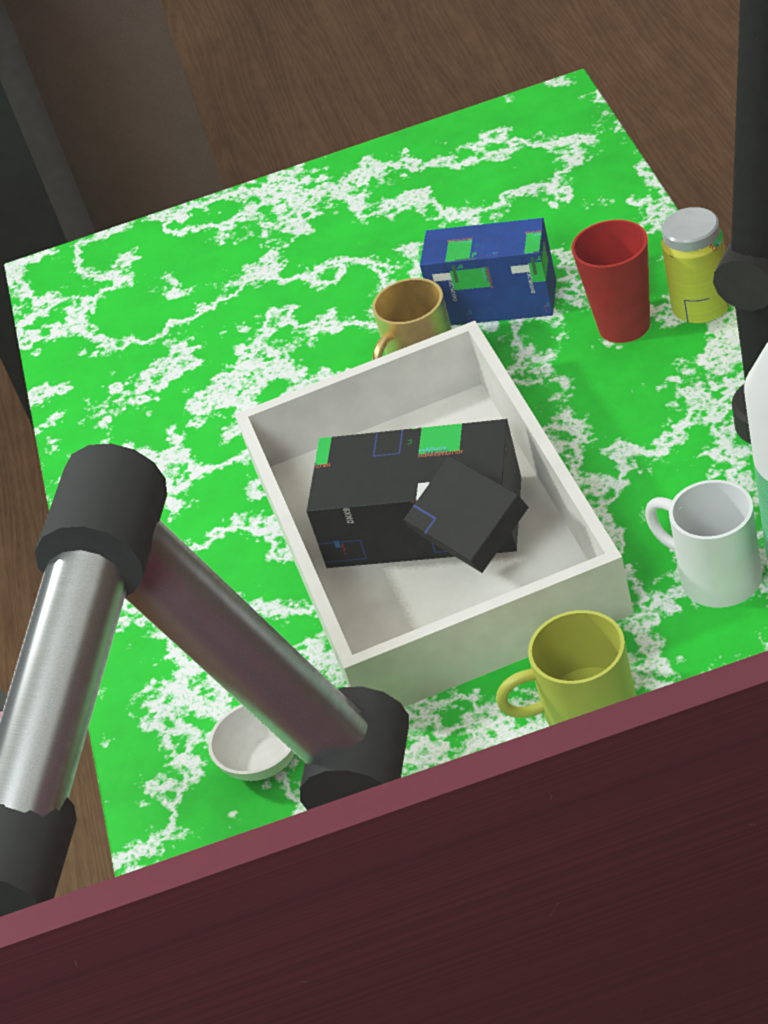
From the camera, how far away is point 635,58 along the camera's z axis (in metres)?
3.51

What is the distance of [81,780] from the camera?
2.59 m

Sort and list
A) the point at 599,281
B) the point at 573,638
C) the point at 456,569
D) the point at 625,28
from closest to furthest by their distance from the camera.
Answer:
the point at 573,638, the point at 456,569, the point at 599,281, the point at 625,28

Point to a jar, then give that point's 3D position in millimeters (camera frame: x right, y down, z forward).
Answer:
[693, 264], at (308, -247, 1972)

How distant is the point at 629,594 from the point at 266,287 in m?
0.69

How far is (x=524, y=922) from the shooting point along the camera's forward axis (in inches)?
44.92

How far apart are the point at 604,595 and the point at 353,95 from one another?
2.09 metres

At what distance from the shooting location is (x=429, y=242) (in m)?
2.09

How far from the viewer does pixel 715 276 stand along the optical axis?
1760 mm

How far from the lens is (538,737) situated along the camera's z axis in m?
1.06

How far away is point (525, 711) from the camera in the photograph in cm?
168.8

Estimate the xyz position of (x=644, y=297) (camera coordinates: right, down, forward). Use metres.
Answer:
(0.264, -0.217, 2.006)

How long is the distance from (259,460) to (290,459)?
0.10 meters

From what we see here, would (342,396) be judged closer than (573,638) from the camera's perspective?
No

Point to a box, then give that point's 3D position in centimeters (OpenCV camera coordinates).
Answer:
(390, 484), at (0.6, -2.6, 184.1)

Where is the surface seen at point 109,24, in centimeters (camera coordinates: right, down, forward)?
(-40.9, -72.6, 294.9)

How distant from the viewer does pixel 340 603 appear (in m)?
1.86

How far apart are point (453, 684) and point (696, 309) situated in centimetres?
51.1

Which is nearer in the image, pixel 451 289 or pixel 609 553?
pixel 609 553
